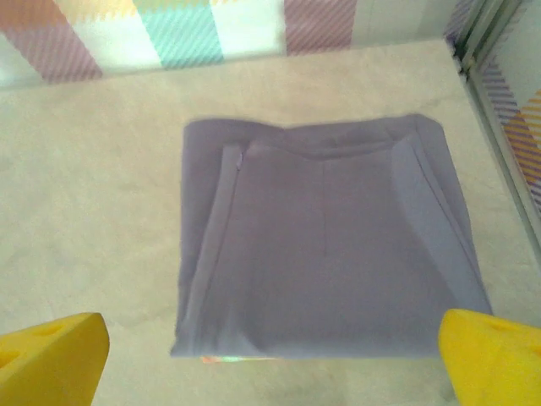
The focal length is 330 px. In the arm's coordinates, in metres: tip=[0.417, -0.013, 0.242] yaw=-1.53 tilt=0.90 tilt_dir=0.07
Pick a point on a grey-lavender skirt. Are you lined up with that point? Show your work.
Grey-lavender skirt: pixel (325, 254)
Where the gripper would land if lowered straight down: (282, 347)
Offset right in the picture ≈ 0.037 m
Offset up in the picture ≈ 0.069 m
Picture right, in the arm's axes = (cos(yaw), sin(yaw)) = (cos(-1.53), sin(-1.53)) = (0.041, -0.999)
Picture up, in the arm's axes = (-sin(yaw), cos(yaw)) = (0.999, 0.041)
Move = offset right × picture right + offset up × picture up = 0.037 × (0.041, -0.999) + 0.069 × (0.999, 0.041) = (0.070, -0.034) m
Goal = tip + move = (0.417, -0.013) + (0.070, -0.034) = (0.487, -0.047) m
Length of the move = √(0.070² + (-0.034)²) = 0.078 m
Lined up (within 0.02 m)? 0.078 ≥ 0.02, so no
